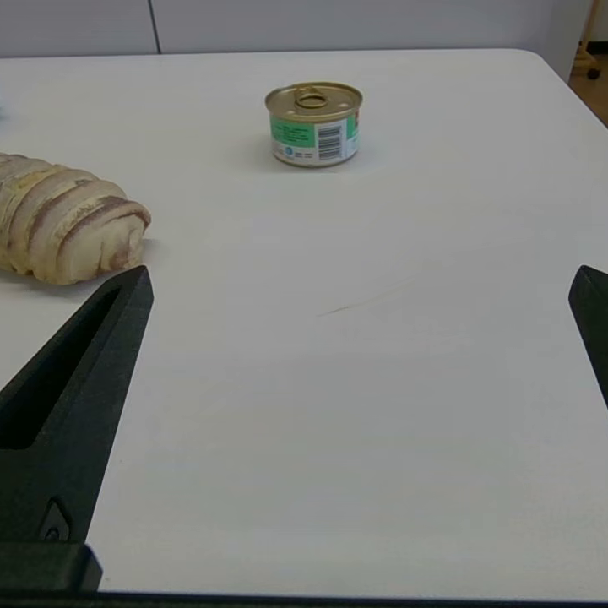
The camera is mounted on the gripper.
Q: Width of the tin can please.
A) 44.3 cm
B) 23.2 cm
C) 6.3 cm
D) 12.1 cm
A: C) 6.3 cm
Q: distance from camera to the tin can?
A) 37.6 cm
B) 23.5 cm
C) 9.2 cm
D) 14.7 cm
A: A) 37.6 cm
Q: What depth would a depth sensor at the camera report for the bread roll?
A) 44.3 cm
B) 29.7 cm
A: B) 29.7 cm
